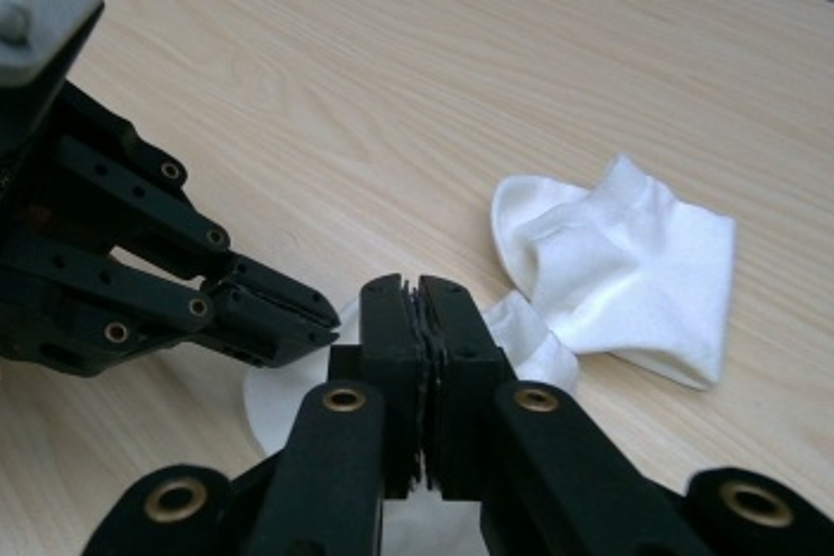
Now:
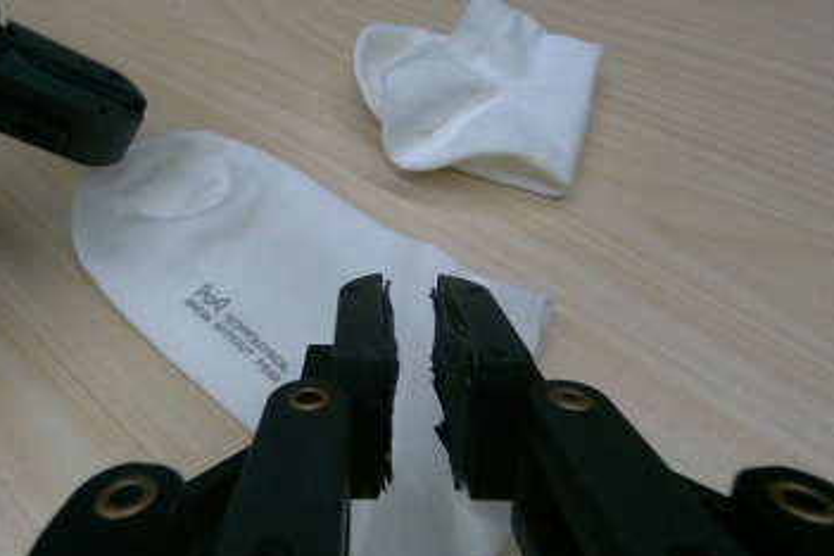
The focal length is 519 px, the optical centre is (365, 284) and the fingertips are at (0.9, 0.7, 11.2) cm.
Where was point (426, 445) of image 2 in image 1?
out of view
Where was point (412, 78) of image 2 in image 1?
[564, 257]
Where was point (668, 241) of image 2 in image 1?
[821, 454]
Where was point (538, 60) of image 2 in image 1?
[673, 233]
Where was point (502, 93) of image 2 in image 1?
[641, 270]
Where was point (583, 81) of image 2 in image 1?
[721, 263]
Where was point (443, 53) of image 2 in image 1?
[585, 223]
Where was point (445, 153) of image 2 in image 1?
[590, 336]
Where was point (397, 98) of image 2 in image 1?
[550, 278]
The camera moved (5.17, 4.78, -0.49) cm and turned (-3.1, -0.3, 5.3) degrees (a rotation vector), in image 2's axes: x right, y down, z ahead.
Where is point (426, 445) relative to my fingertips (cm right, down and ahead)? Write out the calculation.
In image 1: out of view, so can't triangulate
Depth ~ 13.5 cm
Right of the camera = (x - centre x) * depth / focal length = (426 - 365) * 13.5 / 519 = 1.6 cm
Down from the camera = (y - centre y) * depth / focal length = (445 - 284) * 13.5 / 519 = 4.2 cm
From the fingertips = (right, down, depth) - fingertips = (1.6, 4.2, 13.5) - (0.9, 0.7, 11.2) = (0.7, 3.5, 2.3) cm
Between the fingers? no
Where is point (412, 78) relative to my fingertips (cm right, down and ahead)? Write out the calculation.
In image 1: (564, 257)
Lens distortion: small
With the camera's turn undone = (564, 257) rotated by (3.1, 0.3, -5.3) degrees = (564, 210)
Parallax in x = 564 - 412 = 152 px
Pixels from centre = 564 - 365 = 199 px
Depth = (focal length * move right - pixels from centre * move ahead) / parallax = (519 * 5.17 - 199 * (-0.49)) / 152 = (2683.23 - (-97.51)) / 152 = 2780.74 / 152 = 18.3 cm
Right of the camera = (x - centre x) * depth / focal length = (412 - 365) * 18.3 / 519 = 1.7 cm
Down from the camera = (y - centre y) * depth / focal length = (78 - 284) * 18.3 / 519 = -7.3 cm
From the fingertips = (right, down, depth) - fingertips = (1.7, -7.3, 18.3) - (0.9, 0.7, 11.2) = (0.8, -8.0, 7.1) cm
Between the fingers? no
